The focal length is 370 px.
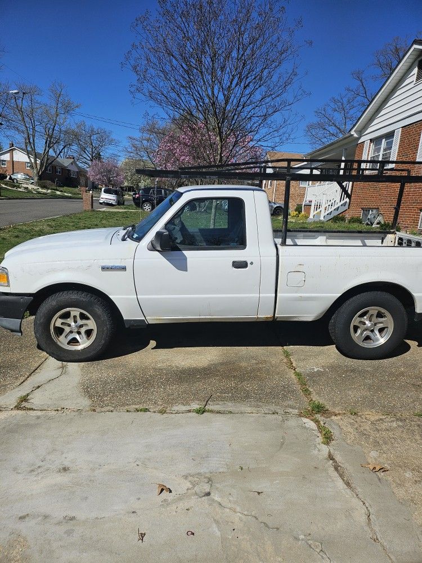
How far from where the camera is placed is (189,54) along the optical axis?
9.66 metres

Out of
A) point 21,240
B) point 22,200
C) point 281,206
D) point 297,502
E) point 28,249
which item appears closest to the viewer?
point 297,502

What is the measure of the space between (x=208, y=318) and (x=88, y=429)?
5.13 feet

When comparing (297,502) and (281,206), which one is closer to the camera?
(297,502)

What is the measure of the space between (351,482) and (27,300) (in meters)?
3.18

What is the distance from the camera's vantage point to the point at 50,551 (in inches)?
73.4

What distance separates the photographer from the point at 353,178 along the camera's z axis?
152 inches

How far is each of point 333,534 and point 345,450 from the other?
73 cm

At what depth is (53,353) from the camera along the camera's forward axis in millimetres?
3756

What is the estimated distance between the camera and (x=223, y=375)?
3.61m

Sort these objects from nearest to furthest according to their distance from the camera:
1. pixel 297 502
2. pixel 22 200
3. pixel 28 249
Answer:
1. pixel 297 502
2. pixel 28 249
3. pixel 22 200

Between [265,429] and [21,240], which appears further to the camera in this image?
[21,240]

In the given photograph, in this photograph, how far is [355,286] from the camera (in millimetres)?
3836

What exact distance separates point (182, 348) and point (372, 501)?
8.05ft

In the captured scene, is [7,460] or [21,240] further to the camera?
[21,240]

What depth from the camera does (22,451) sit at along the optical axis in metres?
2.56

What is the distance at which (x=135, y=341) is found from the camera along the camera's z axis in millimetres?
4375

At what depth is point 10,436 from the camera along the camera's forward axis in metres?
2.73

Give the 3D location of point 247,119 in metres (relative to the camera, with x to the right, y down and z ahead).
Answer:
(1.07, -4.73, 10.82)

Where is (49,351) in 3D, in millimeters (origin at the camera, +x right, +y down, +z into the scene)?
(-1636, 708, 3754)

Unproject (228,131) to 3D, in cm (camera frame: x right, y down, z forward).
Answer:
(52, -441, 1091)

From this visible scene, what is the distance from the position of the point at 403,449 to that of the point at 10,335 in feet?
14.0

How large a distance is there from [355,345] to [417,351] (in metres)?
0.91
